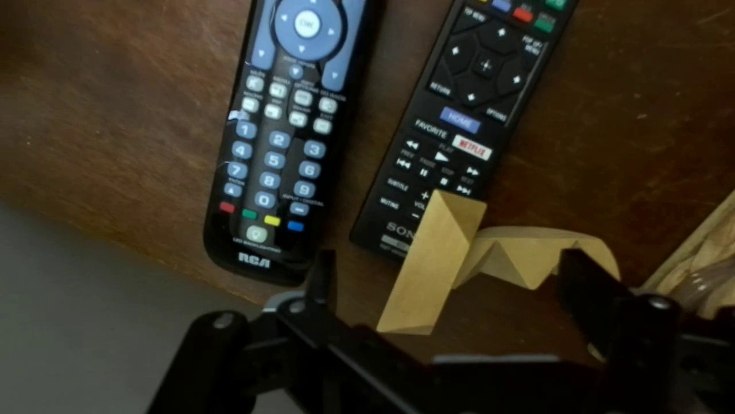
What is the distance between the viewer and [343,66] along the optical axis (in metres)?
0.163

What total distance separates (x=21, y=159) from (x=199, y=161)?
8.5 cm

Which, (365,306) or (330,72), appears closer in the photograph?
(330,72)

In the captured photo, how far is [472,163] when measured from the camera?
0.177 metres

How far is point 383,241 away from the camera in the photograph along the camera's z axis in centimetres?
18.7

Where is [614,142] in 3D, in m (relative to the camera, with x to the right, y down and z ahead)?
(0.109, -0.030, 0.189)

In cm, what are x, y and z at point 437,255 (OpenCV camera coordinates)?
(2.5, 1.7, 15.7)

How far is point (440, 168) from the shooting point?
0.178 m

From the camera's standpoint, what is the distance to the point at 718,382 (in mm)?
111

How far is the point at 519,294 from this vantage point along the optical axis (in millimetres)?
208

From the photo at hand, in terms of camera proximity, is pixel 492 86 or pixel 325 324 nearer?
pixel 325 324

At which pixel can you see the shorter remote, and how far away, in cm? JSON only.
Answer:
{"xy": [395, 184], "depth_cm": 18.0}

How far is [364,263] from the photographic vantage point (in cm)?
20.6

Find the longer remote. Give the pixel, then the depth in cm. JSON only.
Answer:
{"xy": [270, 167], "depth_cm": 16.9}

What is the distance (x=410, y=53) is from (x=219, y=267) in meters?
0.136

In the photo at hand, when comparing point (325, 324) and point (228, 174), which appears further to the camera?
point (228, 174)

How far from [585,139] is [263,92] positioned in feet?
0.464

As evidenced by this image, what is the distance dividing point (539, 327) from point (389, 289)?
0.078 metres

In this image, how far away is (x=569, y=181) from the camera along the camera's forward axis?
0.194 m
